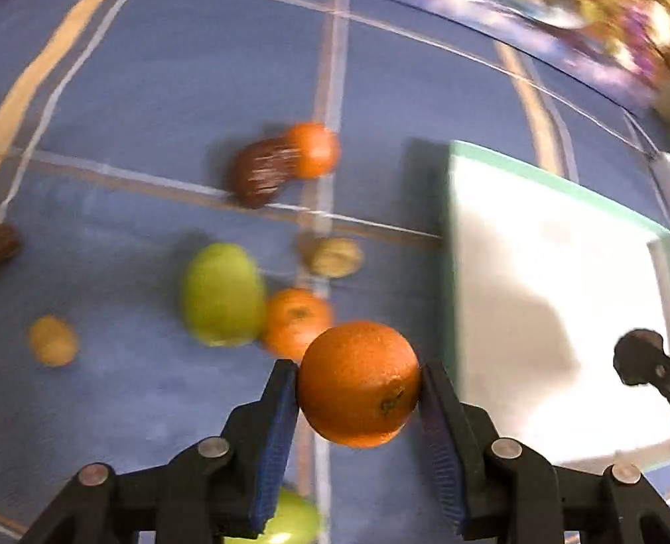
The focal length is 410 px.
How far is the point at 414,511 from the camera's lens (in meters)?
0.19

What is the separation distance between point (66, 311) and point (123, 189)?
0.08m

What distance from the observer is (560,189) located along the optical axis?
292 mm

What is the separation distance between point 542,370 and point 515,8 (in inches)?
15.65

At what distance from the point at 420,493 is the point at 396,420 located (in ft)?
0.40

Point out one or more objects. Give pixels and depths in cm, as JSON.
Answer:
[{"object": "blue checked tablecloth", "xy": [135, 83], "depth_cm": 23.5}, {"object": "light green fruit", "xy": [281, 533], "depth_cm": 14.1}, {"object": "large orange", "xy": [357, 391], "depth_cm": 9.9}]

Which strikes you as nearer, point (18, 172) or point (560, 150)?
point (18, 172)

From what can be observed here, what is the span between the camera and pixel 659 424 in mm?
261

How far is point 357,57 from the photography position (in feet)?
0.99

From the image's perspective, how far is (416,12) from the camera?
0.37 m

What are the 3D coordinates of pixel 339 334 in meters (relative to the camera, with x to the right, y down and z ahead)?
(0.001, 0.017, 0.107)

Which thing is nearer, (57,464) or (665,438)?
(57,464)

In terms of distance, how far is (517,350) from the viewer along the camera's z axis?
0.24m

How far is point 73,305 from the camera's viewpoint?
0.18 metres

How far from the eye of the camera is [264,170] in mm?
206

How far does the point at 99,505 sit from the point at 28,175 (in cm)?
22.0

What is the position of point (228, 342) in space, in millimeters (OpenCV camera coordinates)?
(-48, 31, 176)
